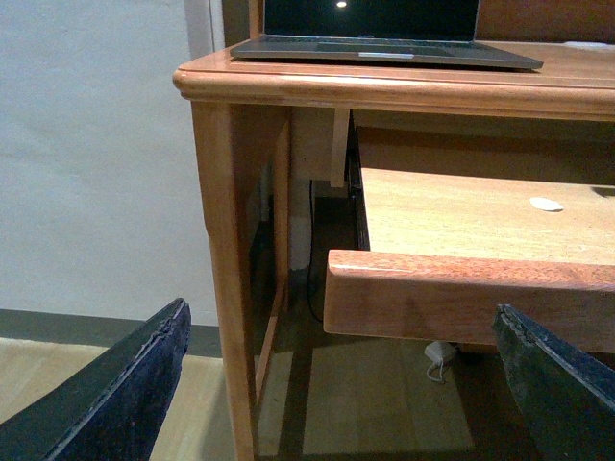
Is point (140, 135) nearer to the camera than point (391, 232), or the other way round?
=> Point (391, 232)
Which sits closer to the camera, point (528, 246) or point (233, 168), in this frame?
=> Point (528, 246)
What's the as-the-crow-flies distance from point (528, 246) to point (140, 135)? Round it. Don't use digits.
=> Sixty-three centimetres
